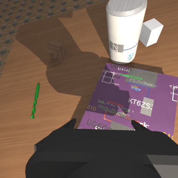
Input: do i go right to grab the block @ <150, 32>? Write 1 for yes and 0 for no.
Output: 1
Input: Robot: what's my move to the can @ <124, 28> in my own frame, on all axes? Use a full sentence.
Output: The displacement from the fingertips to the can @ <124, 28> in the end-effector frame is 3.7 centimeters right, 14.8 centimeters up and 4.0 centimeters forward.
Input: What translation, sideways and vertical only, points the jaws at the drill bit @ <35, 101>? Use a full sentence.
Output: Lining up the fingers on the drill bit @ <35, 101> means moving them 16.6 centimeters left and 0.4 centimeters up.
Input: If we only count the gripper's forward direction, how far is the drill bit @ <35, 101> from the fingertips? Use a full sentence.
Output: Along the gripper's pointing direction, the drill bit @ <35, 101> lies ahead of the fingertips by 9.7 centimeters.
